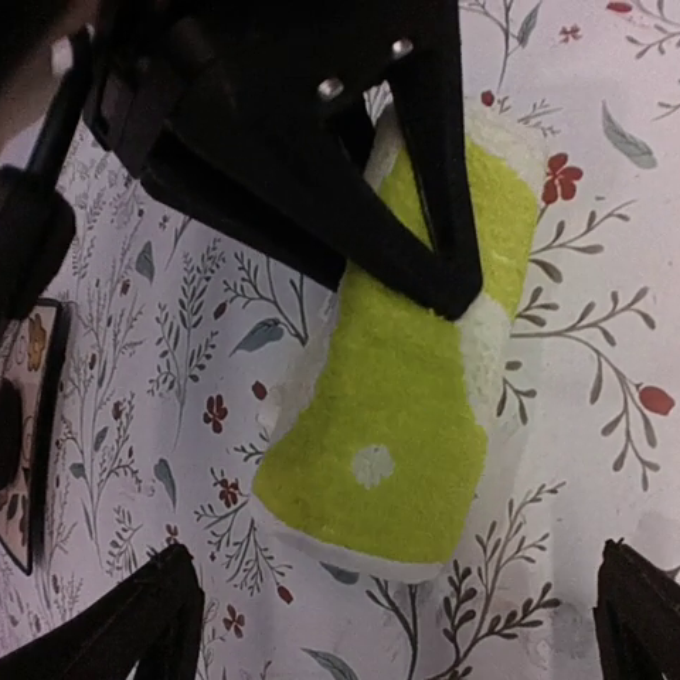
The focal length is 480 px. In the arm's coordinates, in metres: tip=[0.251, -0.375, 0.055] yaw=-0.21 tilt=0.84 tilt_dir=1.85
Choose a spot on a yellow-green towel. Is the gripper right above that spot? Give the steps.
Yellow-green towel: pixel (387, 425)
Going straight down, the gripper lands at: (431, 562)
Gap right in the picture ≈ -0.004 m
Gap up in the picture ≈ 0.033 m
Picture right, in the arm's axes = (cos(yaw), sin(yaw)) = (cos(-0.21), sin(-0.21)) = (0.978, -0.208)
Picture up, in the arm's axes = (-sin(yaw), cos(yaw)) = (0.208, 0.978)
Move = gap right × picture right + gap up × picture up = -0.004 × (0.978, -0.208) + 0.033 × (0.208, 0.978) = (0.003, 0.033) m
Goal = tip + move = (0.251, -0.375) + (0.003, 0.033) = (0.254, -0.342) m
Distance to move = √(0.003² + 0.033²) = 0.033 m
Lined up (within 0.02 m)? 0.033 ≥ 0.02, so no
